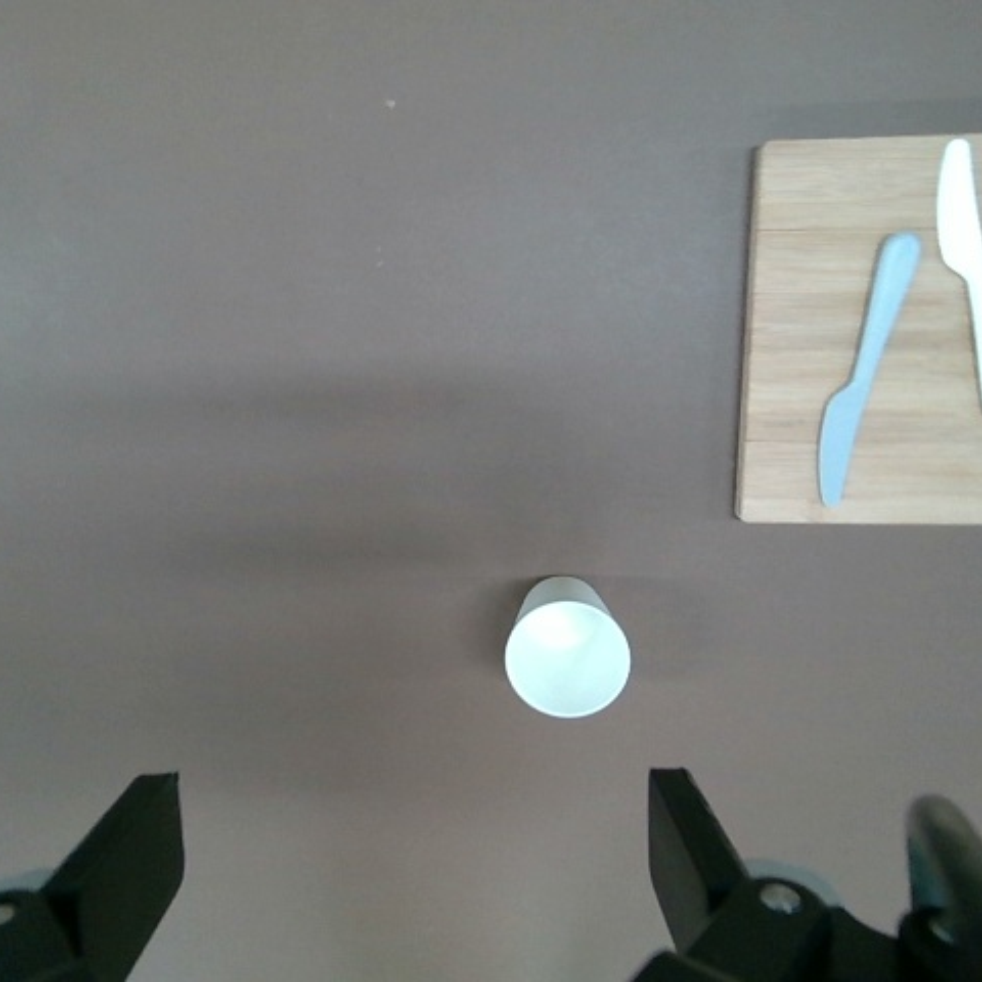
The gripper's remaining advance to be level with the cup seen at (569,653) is 33.1 cm.
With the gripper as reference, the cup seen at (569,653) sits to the right.
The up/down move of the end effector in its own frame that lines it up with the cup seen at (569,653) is 8.0 cm down.
